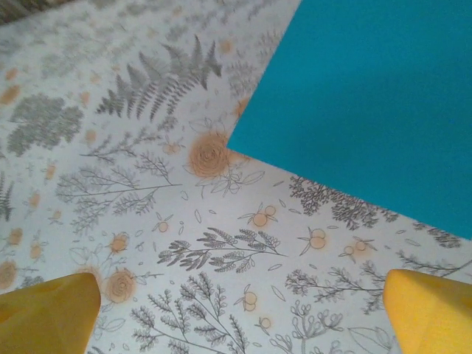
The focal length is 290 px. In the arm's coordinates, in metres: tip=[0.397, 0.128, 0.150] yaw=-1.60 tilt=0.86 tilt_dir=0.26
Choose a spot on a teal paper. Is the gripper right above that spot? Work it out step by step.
Teal paper: pixel (359, 108)
Going straight down, the gripper lands at: (298, 288)
Error right in the image ≈ 0.065 m
Error up in the image ≈ 0.137 m
Image right, in the arm's axes = (cos(yaw), sin(yaw)) = (cos(-1.60), sin(-1.60)) = (-0.029, -1.000)
Image up, in the arm's axes = (-sin(yaw), cos(yaw)) = (1.000, -0.029)
Move = error right * image right + error up * image up = 0.065 * (-0.029, -1.000) + 0.137 * (1.000, -0.029) = (0.135, -0.069) m
Goal = tip + move = (0.397, 0.128) + (0.135, -0.069) = (0.532, 0.059) m
Length of the move = sqrt(0.135^2 + (-0.069)^2) = 0.152 m
Lined up (within 0.02 m)? 0.152 >= 0.02, so no
